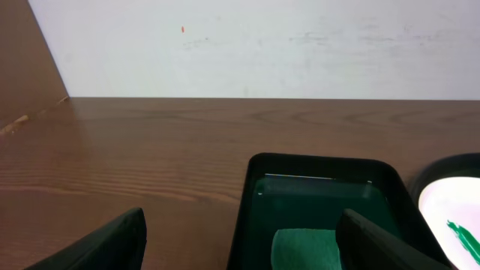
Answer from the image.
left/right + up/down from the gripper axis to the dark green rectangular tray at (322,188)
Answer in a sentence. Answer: It's 11.0 cm to the right and 13.9 cm down.
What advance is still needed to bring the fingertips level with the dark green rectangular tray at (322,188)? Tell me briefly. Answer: Roughly 19.5 cm ahead of the tips.
